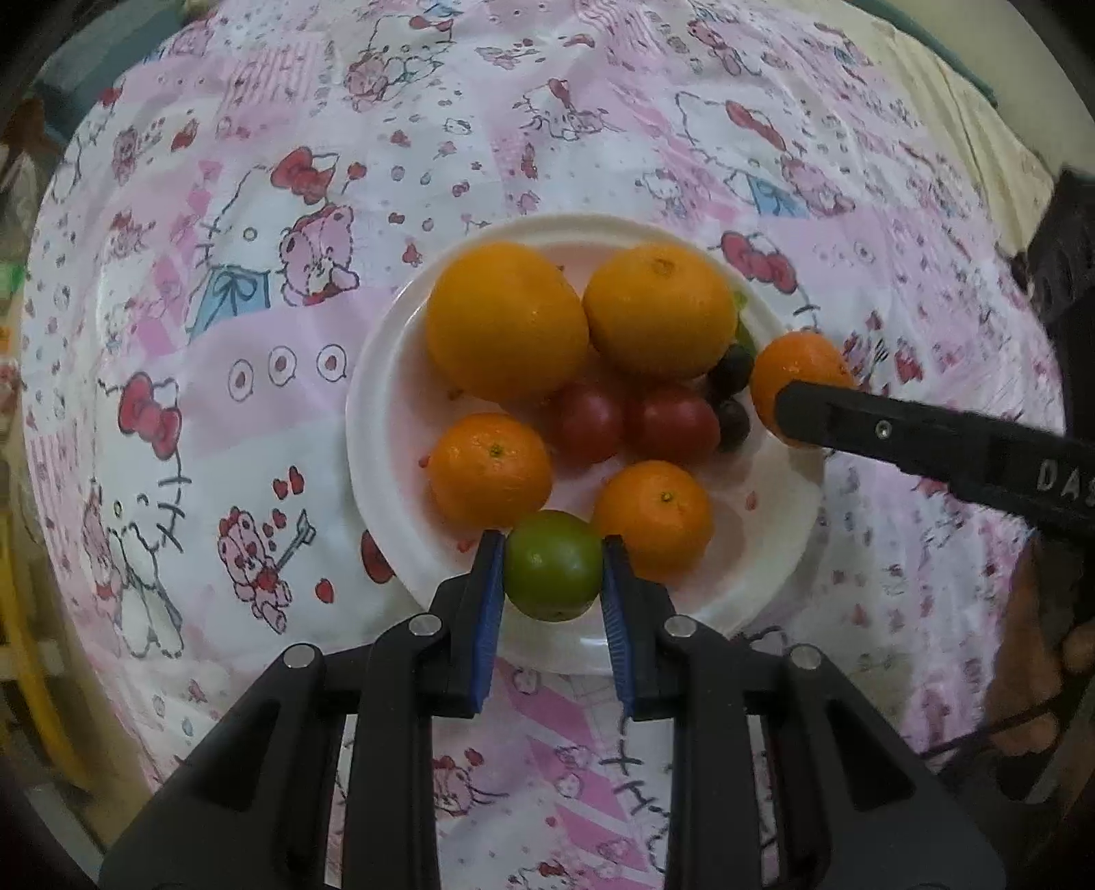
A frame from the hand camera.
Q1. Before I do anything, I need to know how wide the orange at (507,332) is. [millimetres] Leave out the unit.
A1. 57

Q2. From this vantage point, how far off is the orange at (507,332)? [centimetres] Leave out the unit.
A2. 13.6

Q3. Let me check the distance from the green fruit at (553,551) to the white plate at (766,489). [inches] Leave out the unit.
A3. 4.4

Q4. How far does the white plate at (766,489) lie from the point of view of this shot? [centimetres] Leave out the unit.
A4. 16.7

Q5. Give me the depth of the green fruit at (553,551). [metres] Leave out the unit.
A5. 0.107

